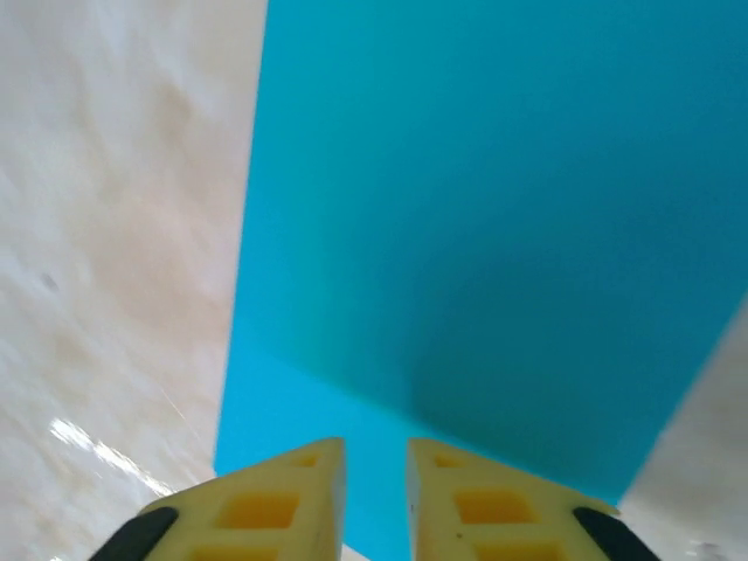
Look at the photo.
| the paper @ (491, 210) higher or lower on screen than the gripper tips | higher |
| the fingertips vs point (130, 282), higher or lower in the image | lower |
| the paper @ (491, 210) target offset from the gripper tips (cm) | 2 right, 5 up and 1 forward |
